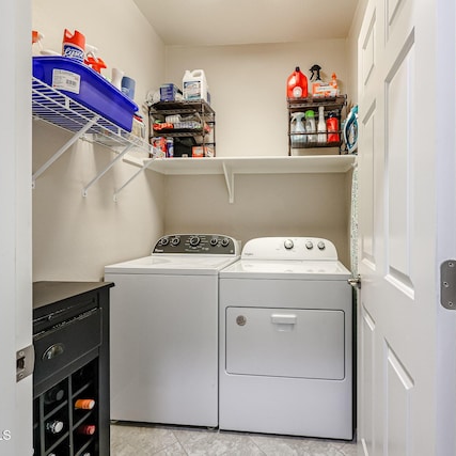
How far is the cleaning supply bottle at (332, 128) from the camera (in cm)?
236.5
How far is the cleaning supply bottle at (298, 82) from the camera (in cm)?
238.7
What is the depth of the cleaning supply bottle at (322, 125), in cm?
237.3
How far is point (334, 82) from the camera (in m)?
2.31
